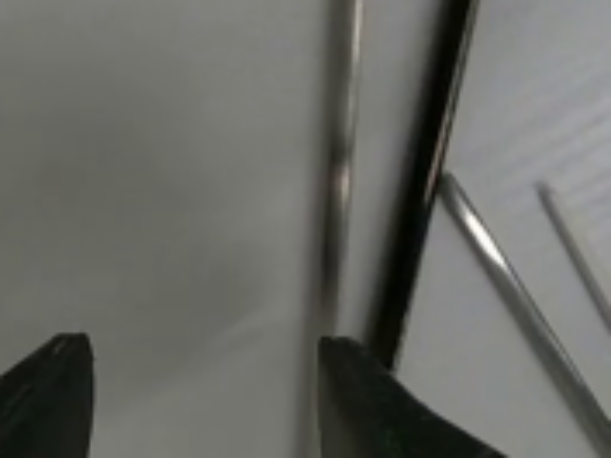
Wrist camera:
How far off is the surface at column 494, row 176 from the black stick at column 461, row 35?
Approximately 2.6cm
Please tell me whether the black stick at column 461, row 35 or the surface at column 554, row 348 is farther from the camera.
The surface at column 554, row 348
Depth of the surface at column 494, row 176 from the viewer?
Approximately 16.5cm
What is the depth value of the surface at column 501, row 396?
Approximately 18.2cm
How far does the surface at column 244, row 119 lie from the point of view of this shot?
Approximately 15.7cm
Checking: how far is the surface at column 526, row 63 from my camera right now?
Approximately 15.8cm
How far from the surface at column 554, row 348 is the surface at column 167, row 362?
Approximately 7.5cm
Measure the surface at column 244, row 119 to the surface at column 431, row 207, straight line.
Approximately 3.7cm
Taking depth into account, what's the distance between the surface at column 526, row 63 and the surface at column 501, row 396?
Approximately 6.6cm
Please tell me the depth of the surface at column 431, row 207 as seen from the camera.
Approximately 16.4cm
